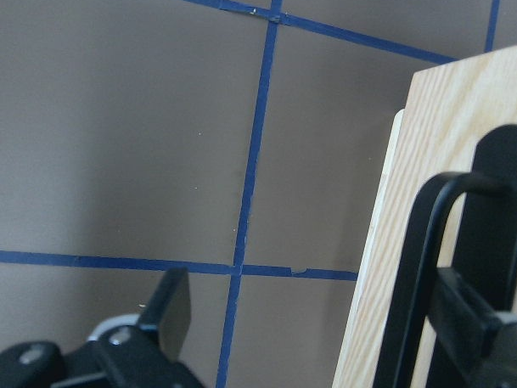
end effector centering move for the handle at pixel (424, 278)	40 mm right / 10 mm up
